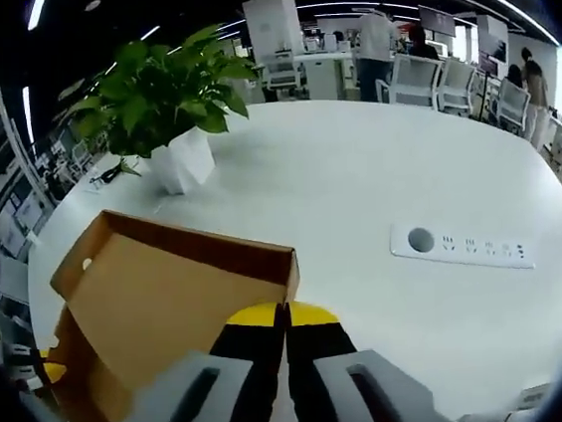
1. Tell me which of the spot at pixel column 203, row 224 and the spot at pixel column 357, row 266 is more distant from the lens.
The spot at pixel column 203, row 224.
2. How far back from the lens is the spot at pixel column 348, row 309?
207 millimeters.
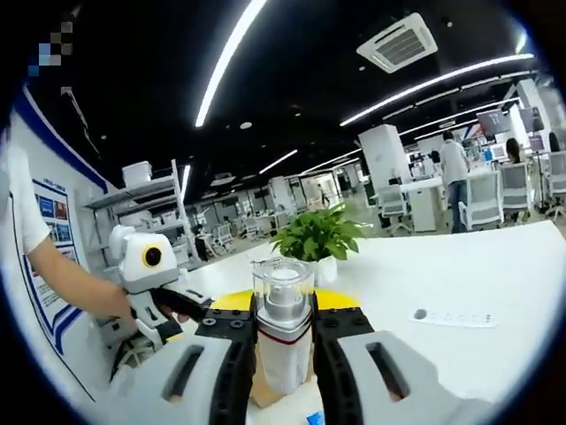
3. Tell me which of the spot at pixel column 225, row 211 and the spot at pixel column 207, row 301 is more distant from the lens.
The spot at pixel column 225, row 211.
4. How far back from the lens is the spot at pixel column 296, row 173?
5906 millimeters.
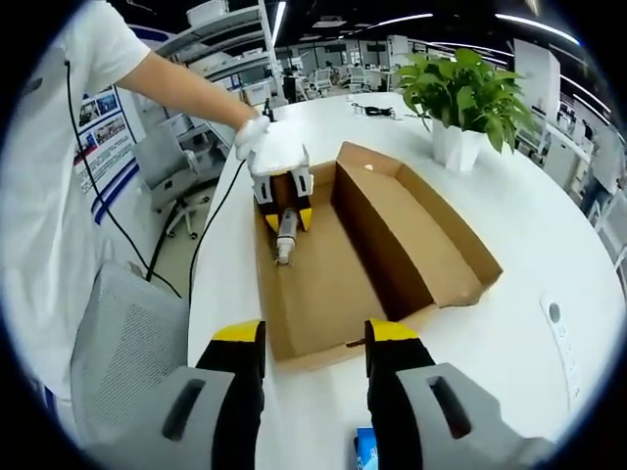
5. Tell me which of the spot at pixel column 366, row 126 and the spot at pixel column 421, row 222 is more distant from the lens.
The spot at pixel column 366, row 126.
6. How far back from the lens is the spot at pixel column 328, row 384?
195 millimeters.
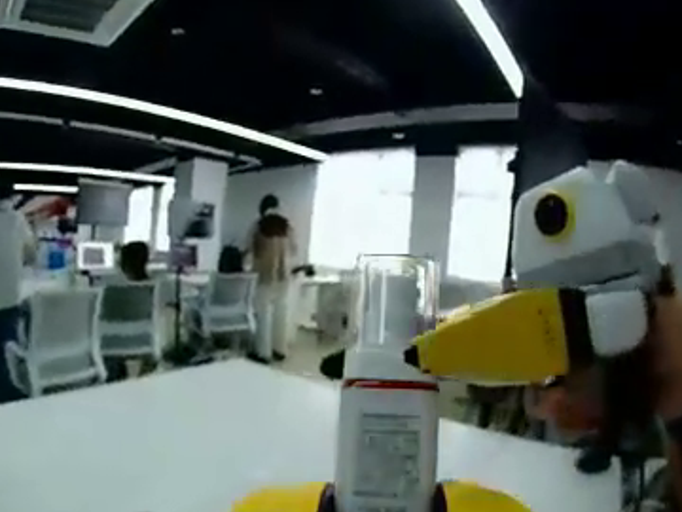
7. Tell me which of the spot at pixel column 112, row 203 and the spot at pixel column 249, row 329 is more distant from the lens.
The spot at pixel column 249, row 329.
8. How far back from the lens is the spot at pixel column 485, row 332?
95 millimeters.
